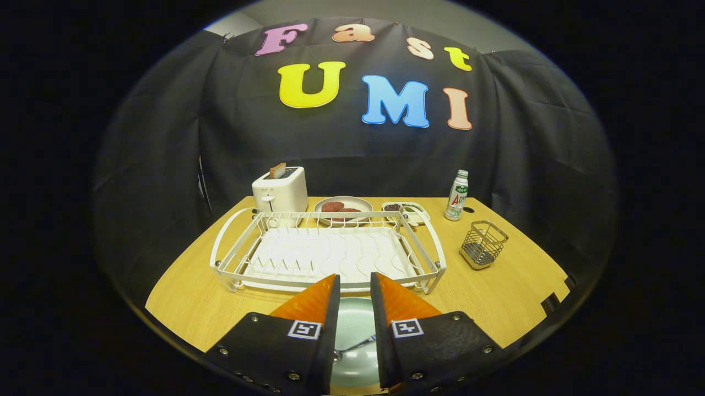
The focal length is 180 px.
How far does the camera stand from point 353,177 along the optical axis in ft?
2.735

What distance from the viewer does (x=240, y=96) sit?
562 mm

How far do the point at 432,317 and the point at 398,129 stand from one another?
0.870m

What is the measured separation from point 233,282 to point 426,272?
0.410 meters

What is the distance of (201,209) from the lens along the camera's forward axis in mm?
729

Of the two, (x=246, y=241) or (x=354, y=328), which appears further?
(x=246, y=241)

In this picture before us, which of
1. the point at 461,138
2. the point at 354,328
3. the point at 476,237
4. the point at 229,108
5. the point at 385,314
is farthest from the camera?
the point at 461,138

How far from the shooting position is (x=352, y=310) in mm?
251

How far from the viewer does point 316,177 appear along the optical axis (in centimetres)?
80.6

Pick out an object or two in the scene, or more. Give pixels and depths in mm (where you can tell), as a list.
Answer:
- table (506,297)
- plate (355,329): 217 mm

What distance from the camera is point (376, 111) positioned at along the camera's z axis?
726mm

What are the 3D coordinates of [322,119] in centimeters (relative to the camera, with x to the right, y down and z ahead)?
(-15.3, -43.5, 70.6)

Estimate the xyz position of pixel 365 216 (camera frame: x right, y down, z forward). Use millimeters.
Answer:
(24, 37, 489)

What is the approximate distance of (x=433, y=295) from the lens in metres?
0.284

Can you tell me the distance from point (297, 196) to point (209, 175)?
0.639 m

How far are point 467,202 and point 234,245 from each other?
913 mm

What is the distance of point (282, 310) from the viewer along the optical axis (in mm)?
81

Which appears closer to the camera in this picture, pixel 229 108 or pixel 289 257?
pixel 289 257
